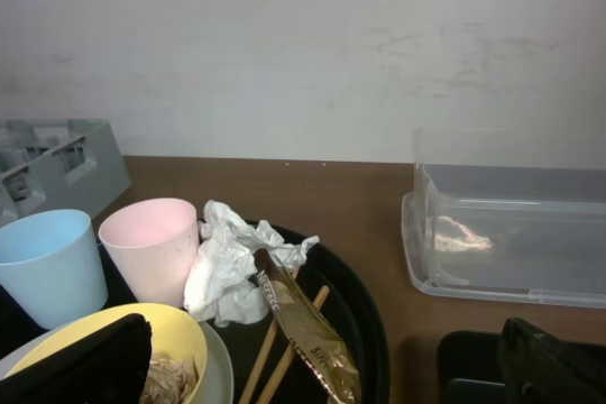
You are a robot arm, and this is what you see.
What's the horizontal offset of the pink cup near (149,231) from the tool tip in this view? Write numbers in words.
Sixteen centimetres left.

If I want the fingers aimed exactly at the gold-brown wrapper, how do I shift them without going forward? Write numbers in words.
Zero centimetres left, thirteen centimetres down.

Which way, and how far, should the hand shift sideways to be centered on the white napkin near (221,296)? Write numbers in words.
Nine centimetres left.

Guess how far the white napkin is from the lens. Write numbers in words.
Thirty-one centimetres.

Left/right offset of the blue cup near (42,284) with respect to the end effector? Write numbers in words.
Twenty-two centimetres left.

